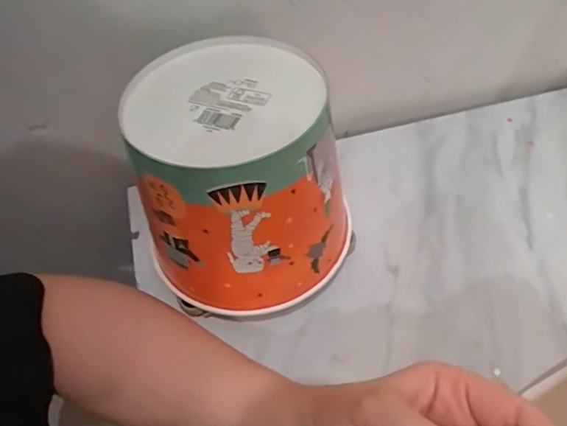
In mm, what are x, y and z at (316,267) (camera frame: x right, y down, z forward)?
(24, 40, 360)

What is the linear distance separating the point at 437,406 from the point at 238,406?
4.27 inches

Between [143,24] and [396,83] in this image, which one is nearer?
[143,24]

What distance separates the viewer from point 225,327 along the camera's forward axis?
1.267ft

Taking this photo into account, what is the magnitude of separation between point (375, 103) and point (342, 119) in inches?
1.36

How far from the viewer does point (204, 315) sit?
38.3 centimetres

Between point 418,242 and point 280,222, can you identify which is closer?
point 280,222

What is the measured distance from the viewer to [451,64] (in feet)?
1.442

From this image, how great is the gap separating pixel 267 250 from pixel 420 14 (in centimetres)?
23.0

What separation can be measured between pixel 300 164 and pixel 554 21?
29.1cm

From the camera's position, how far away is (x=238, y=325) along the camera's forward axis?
0.384m

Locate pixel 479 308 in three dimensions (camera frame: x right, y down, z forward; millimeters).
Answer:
(149, 73, 376)

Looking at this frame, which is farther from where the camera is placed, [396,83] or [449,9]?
[396,83]

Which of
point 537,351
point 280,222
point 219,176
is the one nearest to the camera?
point 219,176

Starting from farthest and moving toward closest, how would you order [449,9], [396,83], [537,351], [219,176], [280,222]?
[396,83] > [449,9] > [537,351] > [280,222] > [219,176]

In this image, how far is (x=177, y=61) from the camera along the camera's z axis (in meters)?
0.346

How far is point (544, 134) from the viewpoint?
1.490ft

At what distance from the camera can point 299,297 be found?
14.43 inches

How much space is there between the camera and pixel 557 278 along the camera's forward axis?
1.255 feet

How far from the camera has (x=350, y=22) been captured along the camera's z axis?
1.271ft

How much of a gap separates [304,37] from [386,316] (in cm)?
22.8

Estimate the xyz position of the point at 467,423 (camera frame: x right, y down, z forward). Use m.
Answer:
(0.087, 0.100, 0.235)

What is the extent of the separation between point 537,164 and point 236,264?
0.291 m
